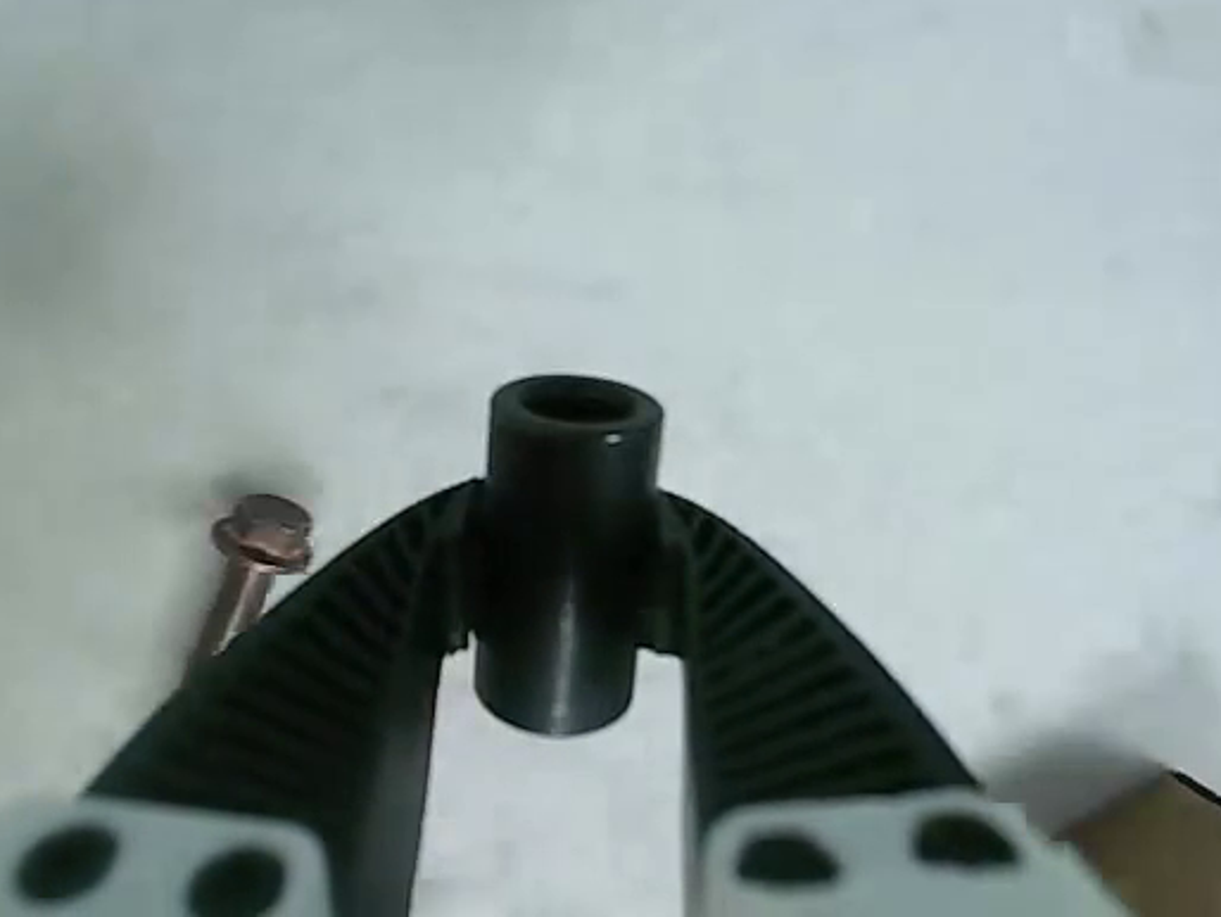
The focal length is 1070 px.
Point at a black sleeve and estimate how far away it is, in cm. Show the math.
Pixel: (571, 431)
Edge pixels: (552, 735), (571, 377)
Size in the image = √((571 - 552)² + (735 - 377)²) = 359 px
Real size ≈ 4.2 cm
Depth = focal length × real size / size in the image = 1070 × 4.2 / 359 = 12.5 cm
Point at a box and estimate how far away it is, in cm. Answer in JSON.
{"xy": [1217, 854], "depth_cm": 24.2}
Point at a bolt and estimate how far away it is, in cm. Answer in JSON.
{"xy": [243, 573], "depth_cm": 21.6}
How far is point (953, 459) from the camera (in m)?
0.253
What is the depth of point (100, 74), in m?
0.211
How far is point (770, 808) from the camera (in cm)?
8.0
